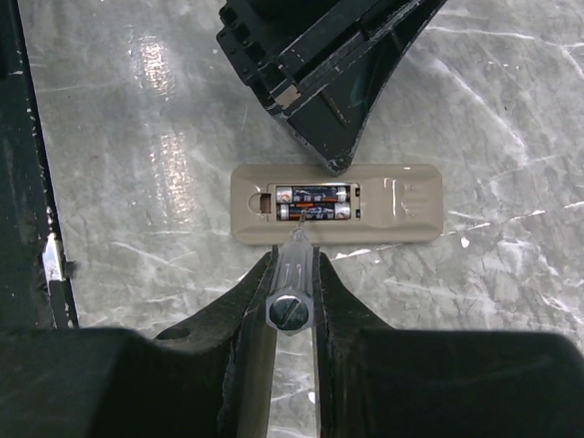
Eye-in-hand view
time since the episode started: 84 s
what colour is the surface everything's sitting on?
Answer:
it's grey with some whitish streaks.
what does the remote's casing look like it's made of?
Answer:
hard plastic
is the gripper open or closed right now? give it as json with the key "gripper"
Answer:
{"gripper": "closed"}
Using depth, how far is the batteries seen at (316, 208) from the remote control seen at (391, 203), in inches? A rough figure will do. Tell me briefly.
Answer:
~2 in
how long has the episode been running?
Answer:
84 seconds
